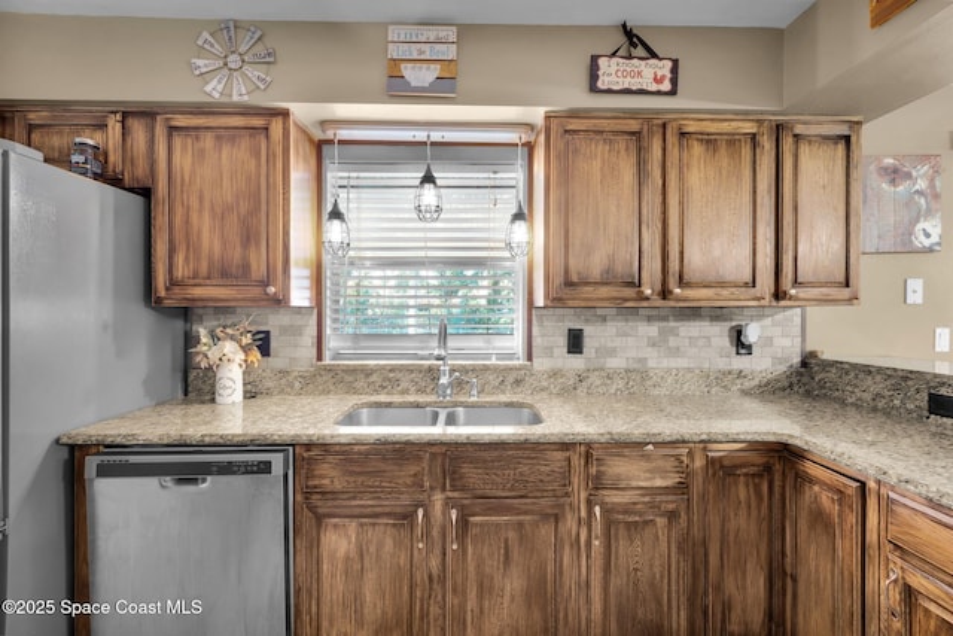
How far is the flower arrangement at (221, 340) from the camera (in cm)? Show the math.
Edge pixels: (188, 351), (260, 351)
Actual size ≈ 31.5 cm
Apparent size = 260 - 188 = 72 px
Focal length ≈ 520 px
Depth = focal length · actual size / apparent size = 520 · 31.5 / 72 = 227.5 cm
